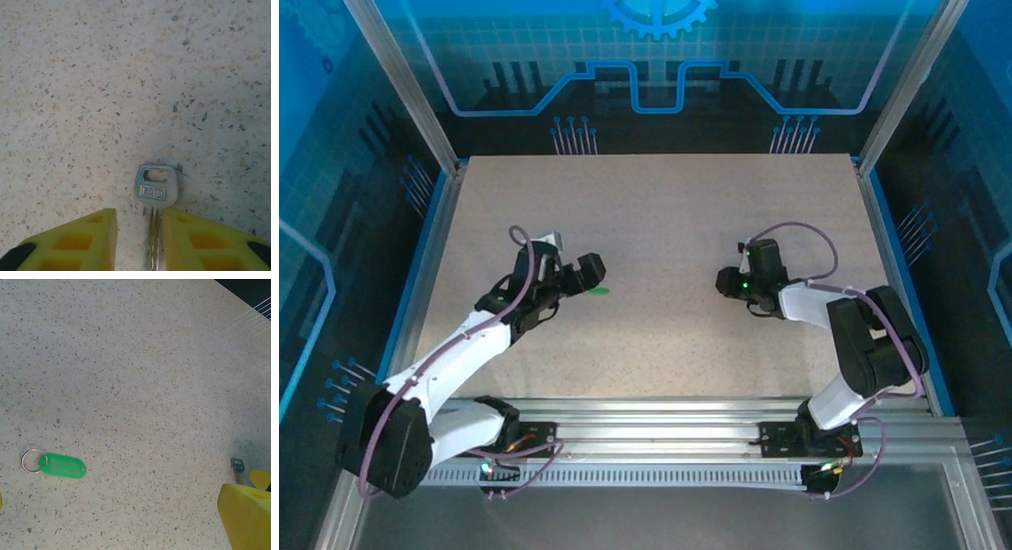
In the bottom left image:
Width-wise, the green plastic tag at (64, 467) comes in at 21 millimetres.
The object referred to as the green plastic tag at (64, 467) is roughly 50 millimetres long.
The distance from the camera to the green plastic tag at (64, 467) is 221 millimetres.
